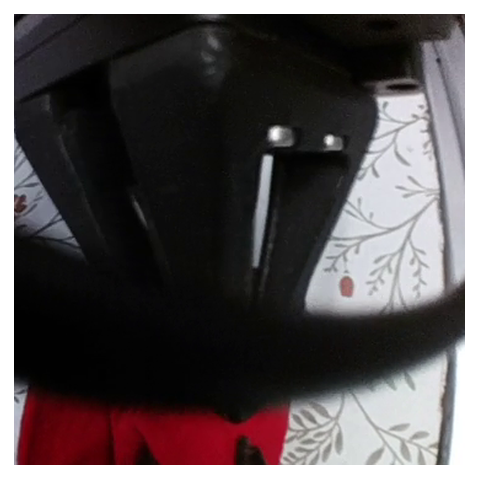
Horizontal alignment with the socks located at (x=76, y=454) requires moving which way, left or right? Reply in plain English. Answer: Confirmed: left.
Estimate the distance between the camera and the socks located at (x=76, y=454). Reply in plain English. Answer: That's 10.4cm.
